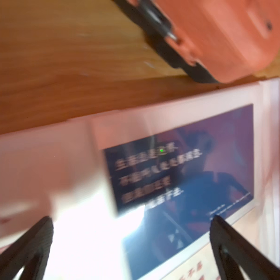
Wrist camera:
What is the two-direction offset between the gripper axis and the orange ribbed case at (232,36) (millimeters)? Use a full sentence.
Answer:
To line the gripper up with the orange ribbed case at (232,36), it should move 54 mm right and 94 mm up.
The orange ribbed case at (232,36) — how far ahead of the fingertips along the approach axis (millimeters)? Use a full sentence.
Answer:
Along the tool axis, the orange ribbed case at (232,36) sits beyond the tool tip by 34 mm.
